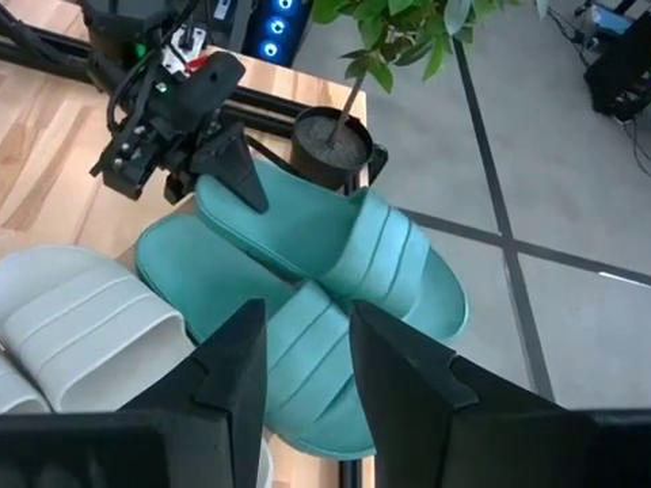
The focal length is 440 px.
Q: Would the outer teal slide at column 319, row 232 remain out ahead of the end effector after it moves 7.2 inches forward?
Options: No | Yes
A: Yes
